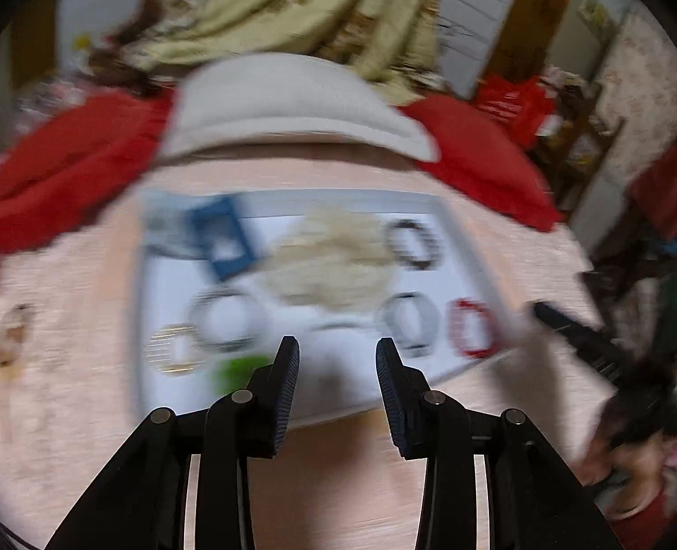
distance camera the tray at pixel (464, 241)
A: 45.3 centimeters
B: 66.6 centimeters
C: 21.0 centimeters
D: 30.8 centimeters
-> D: 30.8 centimeters
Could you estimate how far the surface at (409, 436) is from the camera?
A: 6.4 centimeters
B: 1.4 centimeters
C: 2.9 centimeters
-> A: 6.4 centimeters
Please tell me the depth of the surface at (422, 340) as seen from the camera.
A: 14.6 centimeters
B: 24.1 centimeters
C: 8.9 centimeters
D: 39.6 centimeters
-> B: 24.1 centimeters
